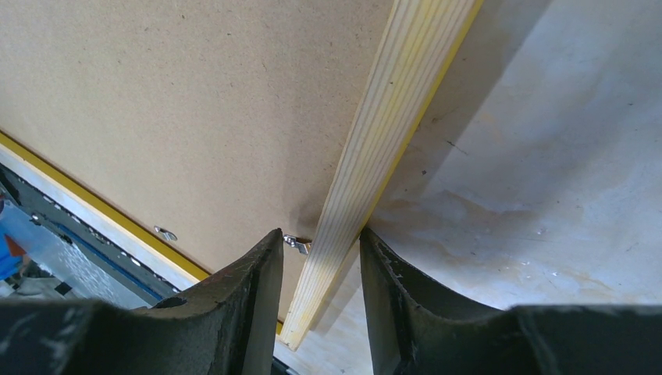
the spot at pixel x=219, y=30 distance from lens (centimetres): 11.6
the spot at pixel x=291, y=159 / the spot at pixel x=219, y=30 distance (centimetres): 5.4
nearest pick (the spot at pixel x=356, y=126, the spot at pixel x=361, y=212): spot at pixel x=356, y=126
